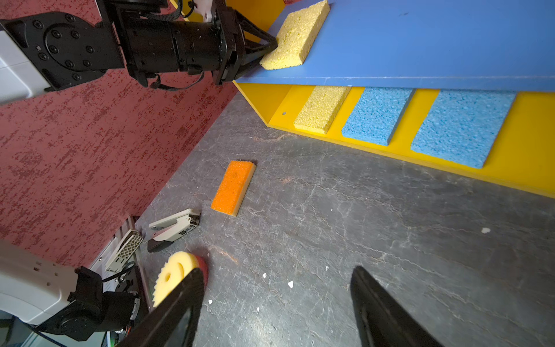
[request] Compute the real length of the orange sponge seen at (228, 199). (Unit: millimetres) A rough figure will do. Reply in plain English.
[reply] Taking its longest dimension, the orange sponge seen at (228, 199) measures about 114 millimeters.
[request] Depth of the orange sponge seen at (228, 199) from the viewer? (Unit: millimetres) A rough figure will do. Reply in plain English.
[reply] The distance from the camera to the orange sponge seen at (228, 199) is 412 millimeters.
